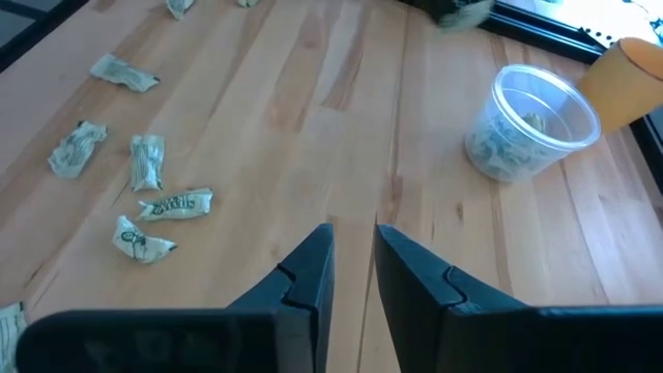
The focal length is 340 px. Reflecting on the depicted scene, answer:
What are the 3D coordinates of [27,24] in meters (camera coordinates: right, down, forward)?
(-0.305, -0.162, 0.339)

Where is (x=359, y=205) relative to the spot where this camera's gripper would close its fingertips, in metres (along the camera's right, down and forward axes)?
(0.018, 0.001, 0.202)

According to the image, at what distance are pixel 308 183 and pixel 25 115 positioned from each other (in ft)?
0.81

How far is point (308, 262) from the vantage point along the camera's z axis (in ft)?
0.26

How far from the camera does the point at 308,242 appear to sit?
9.1cm

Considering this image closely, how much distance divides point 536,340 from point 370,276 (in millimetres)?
243

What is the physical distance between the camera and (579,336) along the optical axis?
35 millimetres

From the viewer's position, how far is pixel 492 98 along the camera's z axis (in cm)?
32.0

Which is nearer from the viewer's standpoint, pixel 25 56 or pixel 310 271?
pixel 310 271

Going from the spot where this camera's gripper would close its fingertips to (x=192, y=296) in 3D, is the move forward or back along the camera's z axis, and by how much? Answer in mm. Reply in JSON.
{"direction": "forward", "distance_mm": 129}

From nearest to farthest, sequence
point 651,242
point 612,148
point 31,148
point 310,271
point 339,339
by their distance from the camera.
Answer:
point 310,271 → point 339,339 → point 31,148 → point 651,242 → point 612,148

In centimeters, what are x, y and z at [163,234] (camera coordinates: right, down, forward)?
(-12.7, 3.8, 25.7)

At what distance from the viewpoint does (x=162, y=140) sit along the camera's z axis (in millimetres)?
298

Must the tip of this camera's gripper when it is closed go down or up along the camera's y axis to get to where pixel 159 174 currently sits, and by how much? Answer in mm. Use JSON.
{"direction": "up", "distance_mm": 27}

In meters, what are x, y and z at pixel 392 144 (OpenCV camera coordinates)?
(0.067, -0.043, 0.362)

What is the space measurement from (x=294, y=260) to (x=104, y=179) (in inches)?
10.18

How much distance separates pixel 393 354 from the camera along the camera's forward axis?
0.25 metres

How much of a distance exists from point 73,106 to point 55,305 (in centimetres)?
17.7

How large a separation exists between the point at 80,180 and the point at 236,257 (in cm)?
13.9

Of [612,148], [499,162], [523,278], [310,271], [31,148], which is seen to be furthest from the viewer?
[612,148]

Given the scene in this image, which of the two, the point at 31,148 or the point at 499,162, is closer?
the point at 31,148

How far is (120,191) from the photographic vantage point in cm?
26.8

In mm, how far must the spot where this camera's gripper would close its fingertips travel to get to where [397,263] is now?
25

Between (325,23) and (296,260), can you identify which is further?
(325,23)

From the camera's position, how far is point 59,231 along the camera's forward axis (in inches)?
9.52

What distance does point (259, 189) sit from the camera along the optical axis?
297 mm

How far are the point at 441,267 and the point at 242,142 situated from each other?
0.892ft
